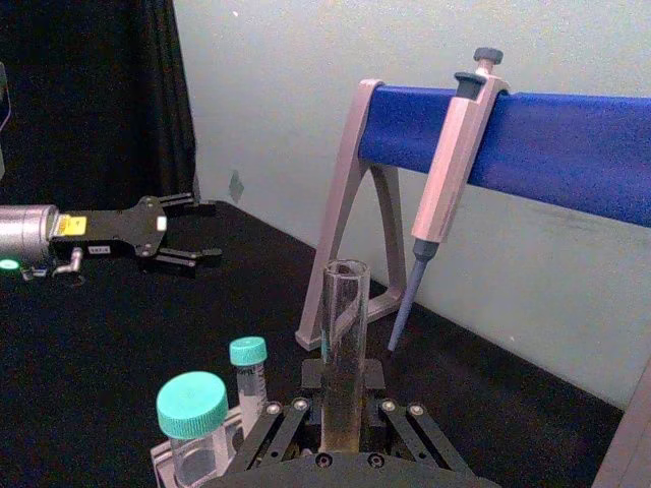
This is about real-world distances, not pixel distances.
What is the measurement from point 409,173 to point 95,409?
0.410 metres

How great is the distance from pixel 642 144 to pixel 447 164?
107 millimetres

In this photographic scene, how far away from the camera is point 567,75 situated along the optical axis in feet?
1.100

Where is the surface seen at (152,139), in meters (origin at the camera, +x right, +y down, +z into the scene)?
(-0.409, -0.250, 0.953)

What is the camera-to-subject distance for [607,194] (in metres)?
0.230

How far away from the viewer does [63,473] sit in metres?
0.291

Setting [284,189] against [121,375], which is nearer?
[121,375]

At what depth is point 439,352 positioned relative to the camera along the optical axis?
1.425 ft

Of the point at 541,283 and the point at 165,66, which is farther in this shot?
the point at 165,66

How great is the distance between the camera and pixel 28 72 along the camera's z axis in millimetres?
779

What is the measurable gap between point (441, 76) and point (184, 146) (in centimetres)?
71.5

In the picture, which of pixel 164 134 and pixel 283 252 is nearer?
pixel 283 252

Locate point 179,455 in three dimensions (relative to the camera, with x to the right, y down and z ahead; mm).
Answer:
(-73, 107, 201)

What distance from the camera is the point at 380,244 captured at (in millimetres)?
567

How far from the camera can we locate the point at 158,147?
95.0 centimetres

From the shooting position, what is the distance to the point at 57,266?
0.368m

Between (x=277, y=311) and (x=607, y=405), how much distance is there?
35.3 cm
